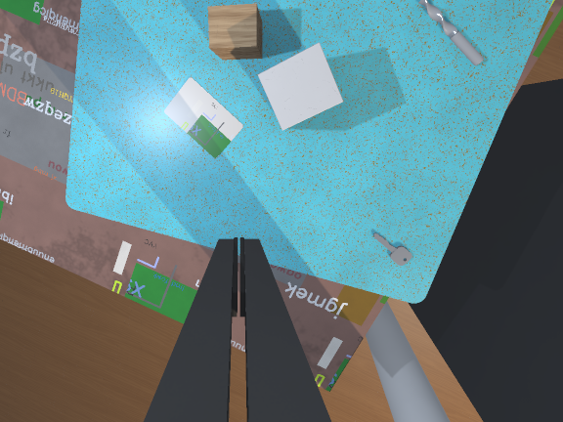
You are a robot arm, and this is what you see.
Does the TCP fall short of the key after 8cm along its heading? yes
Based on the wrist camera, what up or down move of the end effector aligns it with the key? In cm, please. down 12.8
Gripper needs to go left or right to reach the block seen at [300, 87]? right
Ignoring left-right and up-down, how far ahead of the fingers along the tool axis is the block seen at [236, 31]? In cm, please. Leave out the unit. 20.6
